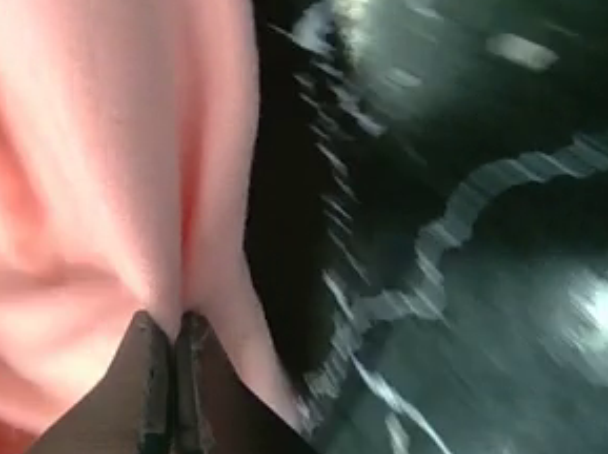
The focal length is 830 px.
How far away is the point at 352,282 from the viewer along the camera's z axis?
0.558 feet

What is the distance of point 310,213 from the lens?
0.550 feet

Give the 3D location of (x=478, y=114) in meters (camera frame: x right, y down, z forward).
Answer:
(0.029, -0.019, 0.145)

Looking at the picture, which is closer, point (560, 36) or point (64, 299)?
point (560, 36)

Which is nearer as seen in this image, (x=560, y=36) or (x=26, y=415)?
(x=560, y=36)

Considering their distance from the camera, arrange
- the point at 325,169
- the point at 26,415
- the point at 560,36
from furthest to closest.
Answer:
the point at 26,415
the point at 325,169
the point at 560,36

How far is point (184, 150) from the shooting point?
0.493 feet

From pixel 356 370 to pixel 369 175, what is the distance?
0.045m

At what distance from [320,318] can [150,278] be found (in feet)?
0.145

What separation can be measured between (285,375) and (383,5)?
0.278 ft

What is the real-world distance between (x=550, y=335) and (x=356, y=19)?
0.067 meters

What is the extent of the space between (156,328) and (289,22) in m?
0.061

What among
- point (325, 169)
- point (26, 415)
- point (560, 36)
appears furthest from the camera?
point (26, 415)

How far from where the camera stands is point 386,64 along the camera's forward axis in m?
0.148

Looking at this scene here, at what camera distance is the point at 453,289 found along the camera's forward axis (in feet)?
0.529

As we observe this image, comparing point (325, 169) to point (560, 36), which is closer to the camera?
point (560, 36)

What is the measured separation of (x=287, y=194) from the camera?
168mm

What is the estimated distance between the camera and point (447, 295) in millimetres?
162

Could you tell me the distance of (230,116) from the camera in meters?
0.150

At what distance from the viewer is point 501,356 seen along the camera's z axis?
0.535 feet

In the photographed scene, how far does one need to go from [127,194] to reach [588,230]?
0.259 ft

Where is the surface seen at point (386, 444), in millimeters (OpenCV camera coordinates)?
(17, 47, 184)

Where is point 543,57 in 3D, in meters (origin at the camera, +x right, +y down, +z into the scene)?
(0.037, -0.027, 0.137)
